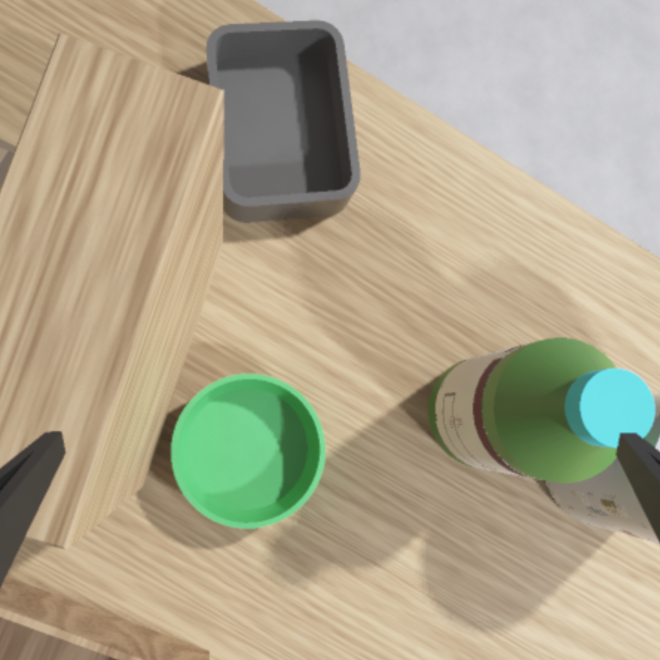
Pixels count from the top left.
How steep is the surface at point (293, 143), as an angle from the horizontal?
0°
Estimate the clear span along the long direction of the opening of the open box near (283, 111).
91 mm
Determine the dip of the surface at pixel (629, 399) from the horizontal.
0°
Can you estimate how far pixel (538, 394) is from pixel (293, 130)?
215 mm
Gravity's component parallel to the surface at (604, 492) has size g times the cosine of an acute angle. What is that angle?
0°
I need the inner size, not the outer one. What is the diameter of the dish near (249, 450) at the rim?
74 mm
